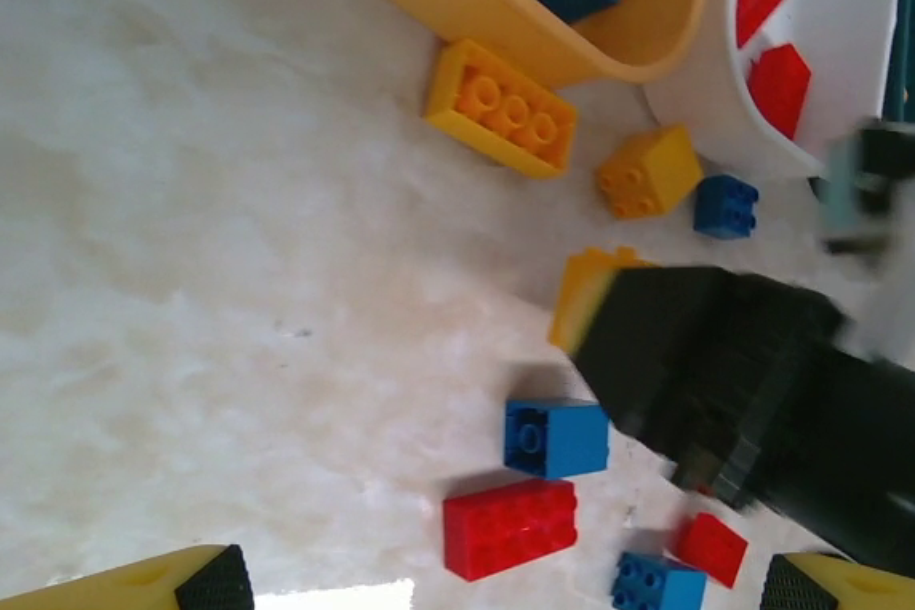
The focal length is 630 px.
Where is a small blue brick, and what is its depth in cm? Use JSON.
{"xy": [723, 213], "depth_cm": 36.4}
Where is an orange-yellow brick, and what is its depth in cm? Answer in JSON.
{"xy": [651, 173], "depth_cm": 30.3}
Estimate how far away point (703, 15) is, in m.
0.29
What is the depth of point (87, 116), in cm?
19.0
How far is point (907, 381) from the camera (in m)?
0.17
